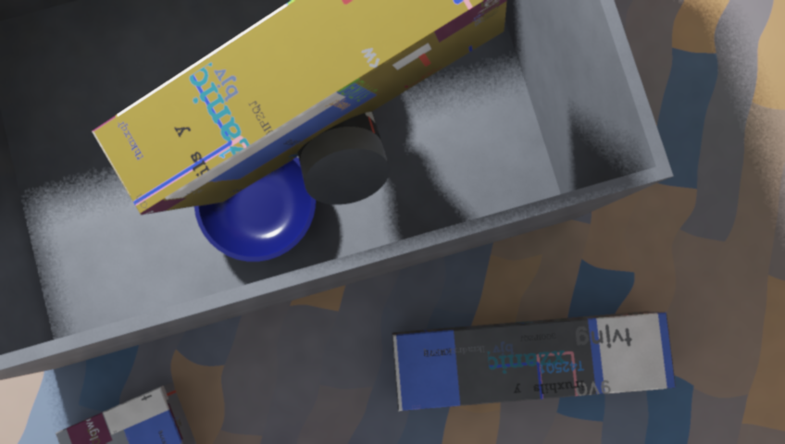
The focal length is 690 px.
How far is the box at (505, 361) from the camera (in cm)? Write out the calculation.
True span ≈ 17.7 cm
Edge pixels: (395, 371), (670, 348)
Apparent span = √((670 - 395)² + (371 - 348)²) = 276 px
Depth = focal length × true span / apparent span = 690 × 17.7 / 276 = 44.2 cm
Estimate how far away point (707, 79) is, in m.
0.502
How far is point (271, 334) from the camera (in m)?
0.481
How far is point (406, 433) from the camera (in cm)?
47.4
